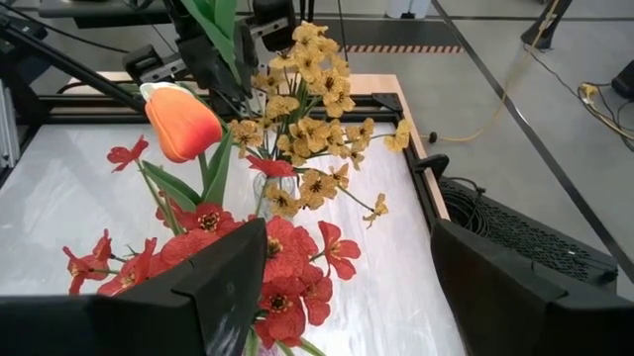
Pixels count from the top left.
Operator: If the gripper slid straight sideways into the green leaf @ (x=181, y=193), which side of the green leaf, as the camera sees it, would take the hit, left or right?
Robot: Right
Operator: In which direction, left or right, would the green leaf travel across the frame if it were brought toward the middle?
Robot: Right
